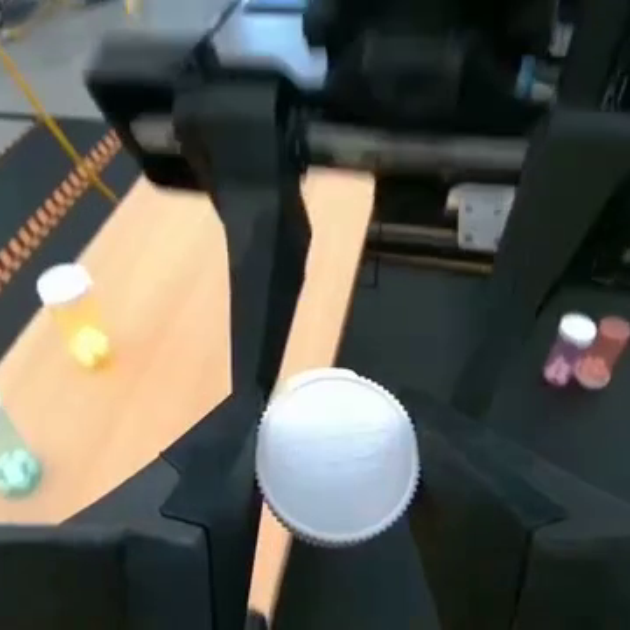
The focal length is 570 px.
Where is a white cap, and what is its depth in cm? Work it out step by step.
Position in the image: (335, 459)
Edges: (337, 368), (337, 546)
Apparent span = 546 - 368 = 178 px
Real span ≈ 2.6 cm
Depth = focal length * real span / apparent span = 570 * 2.6 / 178 = 8.3 cm
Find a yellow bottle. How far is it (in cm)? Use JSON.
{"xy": [74, 319], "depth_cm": 30.8}
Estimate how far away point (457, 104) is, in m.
0.141
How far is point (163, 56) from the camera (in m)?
0.142
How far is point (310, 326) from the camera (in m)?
0.348
